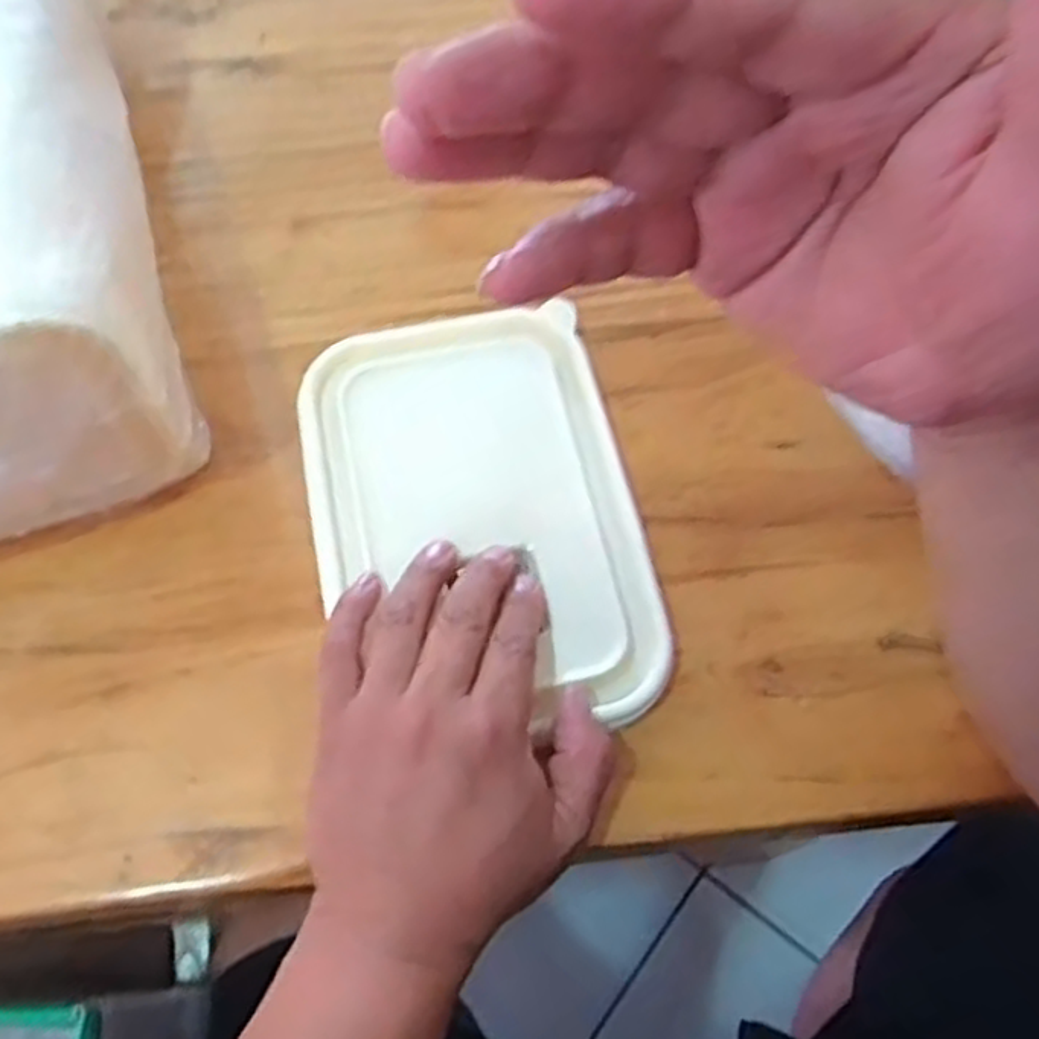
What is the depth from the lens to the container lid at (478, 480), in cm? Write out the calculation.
Opposite edges: (556, 300), (556, 682)
Physical size across the view ≈ 16.6 cm
Size in pixels = 682 − 300 = 382 px
Focal length ≈ 980 px
Depth = focal length × physical size / size in pixels = 980 × 16.6 / 382 = 42.6 cm
